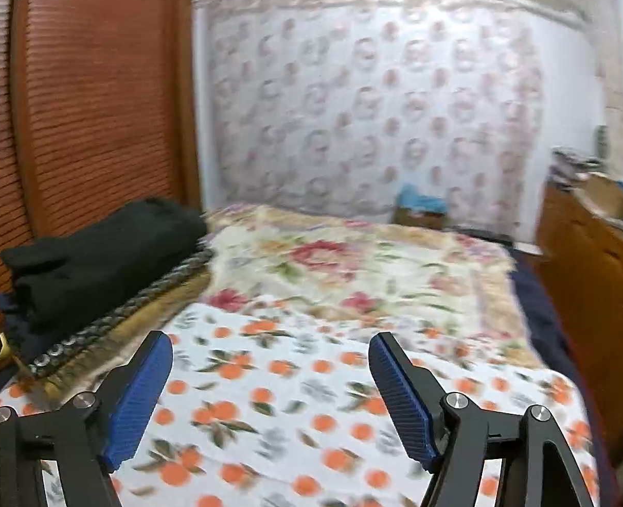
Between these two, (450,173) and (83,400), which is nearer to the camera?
(83,400)

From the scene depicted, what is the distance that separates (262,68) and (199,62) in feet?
1.678

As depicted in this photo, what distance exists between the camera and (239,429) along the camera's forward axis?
269 mm

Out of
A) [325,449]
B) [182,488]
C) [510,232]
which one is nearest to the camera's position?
[182,488]

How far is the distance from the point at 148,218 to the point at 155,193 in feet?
3.166

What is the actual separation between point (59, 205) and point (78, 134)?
224mm

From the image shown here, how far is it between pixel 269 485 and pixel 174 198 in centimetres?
130.9

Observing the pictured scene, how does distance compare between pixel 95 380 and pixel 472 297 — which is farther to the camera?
pixel 472 297

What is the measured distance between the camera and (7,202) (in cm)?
55.3

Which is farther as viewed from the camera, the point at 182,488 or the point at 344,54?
the point at 344,54

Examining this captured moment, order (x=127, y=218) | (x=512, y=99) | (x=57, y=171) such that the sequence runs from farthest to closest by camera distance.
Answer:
(x=512, y=99) → (x=57, y=171) → (x=127, y=218)

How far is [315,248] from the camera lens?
124.5cm

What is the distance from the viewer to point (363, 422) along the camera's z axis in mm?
283

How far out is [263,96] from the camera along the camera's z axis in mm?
1995

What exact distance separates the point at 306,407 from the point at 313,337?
10.7cm

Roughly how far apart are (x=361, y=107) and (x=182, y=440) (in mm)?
2021

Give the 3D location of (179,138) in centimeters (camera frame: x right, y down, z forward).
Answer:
(-56.3, -50.8, 127.1)

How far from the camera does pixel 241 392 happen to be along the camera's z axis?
311 mm

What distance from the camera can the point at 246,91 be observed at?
6.581 feet

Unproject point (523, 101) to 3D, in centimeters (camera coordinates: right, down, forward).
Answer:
(138.1, -94.3, 155.8)

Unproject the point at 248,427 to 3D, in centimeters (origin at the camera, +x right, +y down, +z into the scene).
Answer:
(-5.6, 16.5, 27.3)

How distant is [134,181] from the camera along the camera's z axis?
3.411 ft

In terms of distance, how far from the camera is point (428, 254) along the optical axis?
123.5 centimetres
